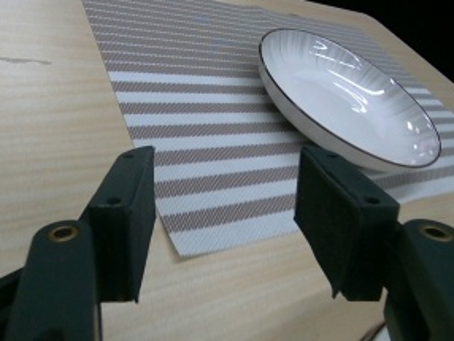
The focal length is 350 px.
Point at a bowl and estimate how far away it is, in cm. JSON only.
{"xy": [342, 100], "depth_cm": 36.1}
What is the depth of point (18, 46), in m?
0.239
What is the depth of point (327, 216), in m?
0.083
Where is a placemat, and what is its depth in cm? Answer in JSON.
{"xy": [178, 42], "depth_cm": 32.4}
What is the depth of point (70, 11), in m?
0.292
